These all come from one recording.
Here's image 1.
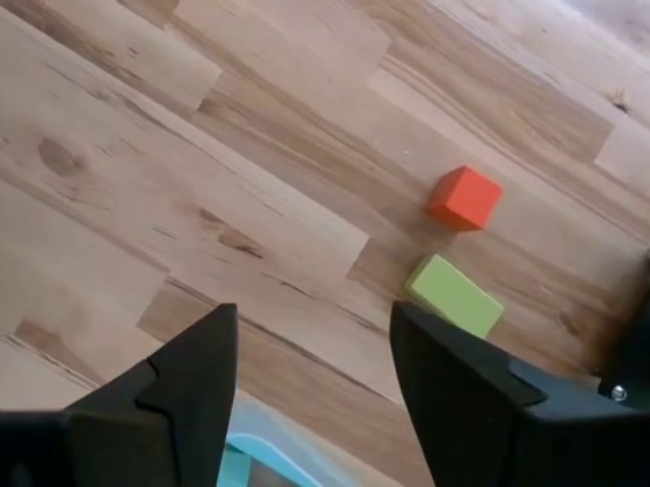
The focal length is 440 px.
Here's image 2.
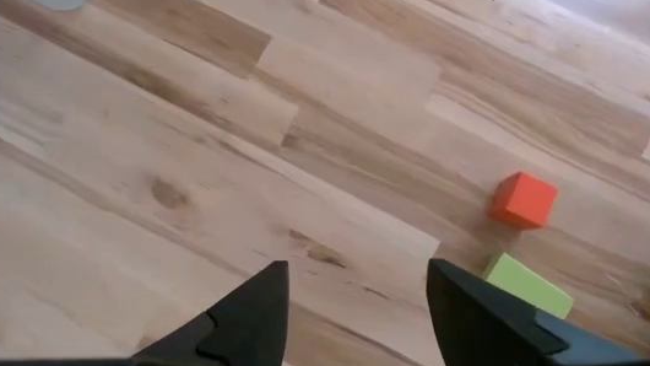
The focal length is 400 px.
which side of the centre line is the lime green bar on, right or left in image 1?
right
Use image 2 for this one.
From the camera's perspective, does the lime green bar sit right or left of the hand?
right
